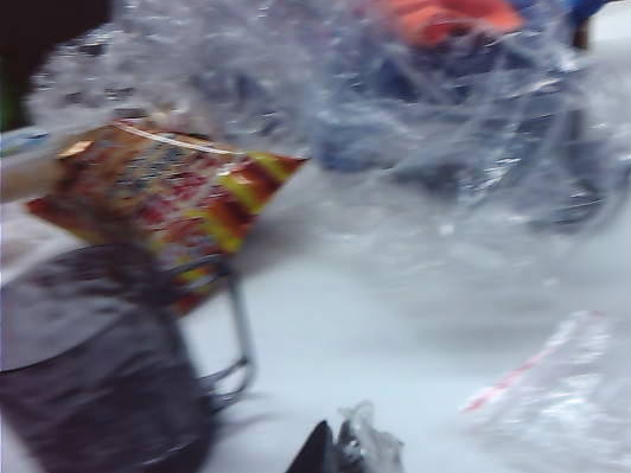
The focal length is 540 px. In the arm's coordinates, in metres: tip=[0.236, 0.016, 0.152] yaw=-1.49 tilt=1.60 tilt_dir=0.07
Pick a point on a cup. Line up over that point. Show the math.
Cup: at (102, 388)
Spot straight below the gripper: below the image
Gap right in the image ≈ -0.106 m
Gap up in the image ≈ 0.075 m
Image right, in the arm's axes = (cos(yaw), sin(yaw)) = (cos(-1.49), sin(-1.49)) = (0.081, -0.997)
Image up, in the arm's axes = (-sin(yaw), cos(yaw)) = (0.997, 0.081)
Move = gap right · image right + gap up · image up = -0.106 · (0.081, -0.997) + 0.075 · (0.997, 0.081) = (0.066, 0.112) m
Goal = tip + move = (0.236, 0.016) + (0.066, 0.112) = (0.302, 0.128) m
Length of the move = √(0.066² + 0.112²) = 0.130 m
Already lined up (within 0.02 m)? 0.130 ≥ 0.02, so no
